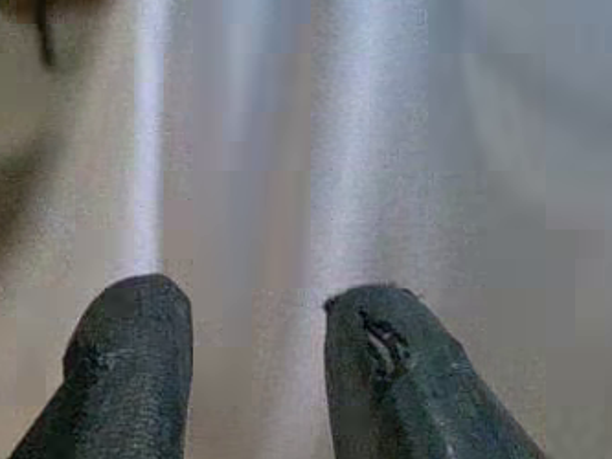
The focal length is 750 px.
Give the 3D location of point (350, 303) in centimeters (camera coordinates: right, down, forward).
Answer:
(0.5, 0.9, 8.8)

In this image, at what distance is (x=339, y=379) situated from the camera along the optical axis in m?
0.087

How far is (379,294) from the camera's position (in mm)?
88

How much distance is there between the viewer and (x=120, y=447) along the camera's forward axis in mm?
63

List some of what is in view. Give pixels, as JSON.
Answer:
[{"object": "shirt", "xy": [397, 92]}]

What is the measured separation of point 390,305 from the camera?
8.5 centimetres

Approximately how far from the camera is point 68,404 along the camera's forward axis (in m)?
0.067

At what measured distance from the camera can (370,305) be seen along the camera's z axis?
0.278ft

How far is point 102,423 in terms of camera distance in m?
0.065

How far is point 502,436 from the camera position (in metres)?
0.068
